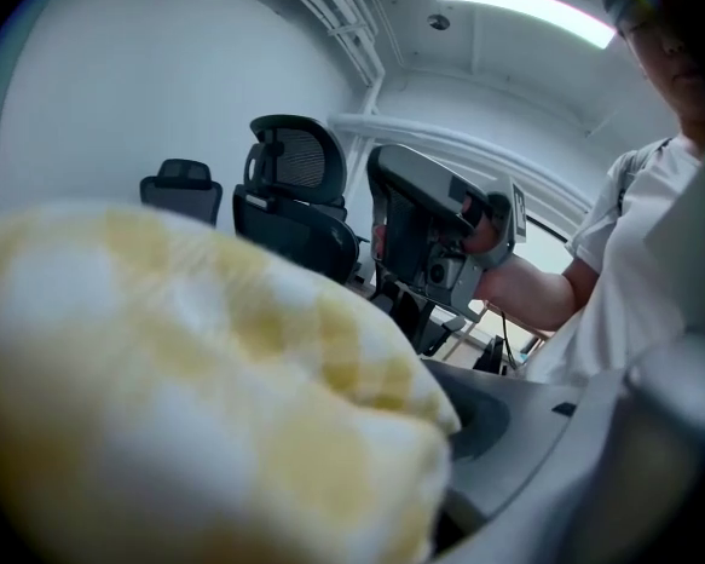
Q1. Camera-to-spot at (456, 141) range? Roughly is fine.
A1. Approximately 1440 mm.

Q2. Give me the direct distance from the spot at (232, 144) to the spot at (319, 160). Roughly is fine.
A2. About 1463 mm, straight-line.

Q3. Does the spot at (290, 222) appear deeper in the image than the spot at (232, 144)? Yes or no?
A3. No.

